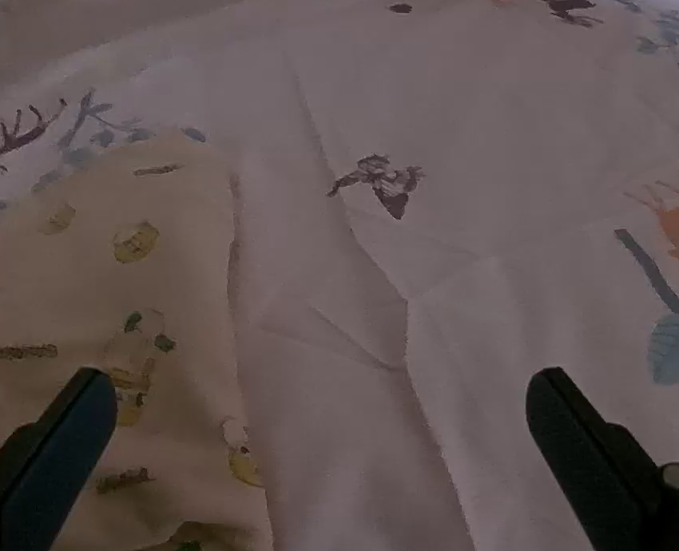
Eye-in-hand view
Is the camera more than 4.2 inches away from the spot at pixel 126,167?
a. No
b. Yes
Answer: b.
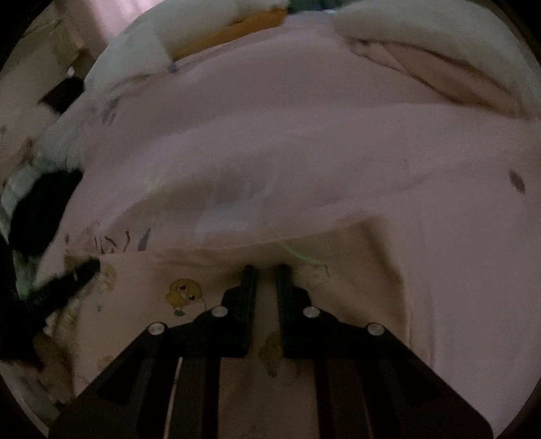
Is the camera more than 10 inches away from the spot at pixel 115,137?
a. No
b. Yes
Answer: b.
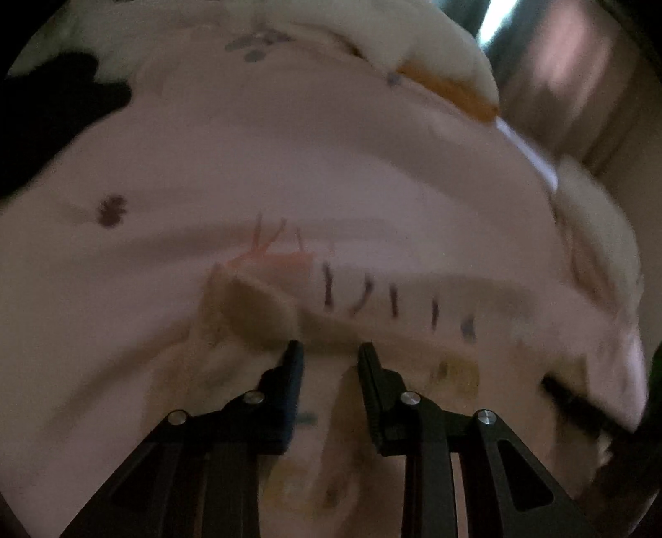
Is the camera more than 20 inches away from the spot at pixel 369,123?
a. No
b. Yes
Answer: a.
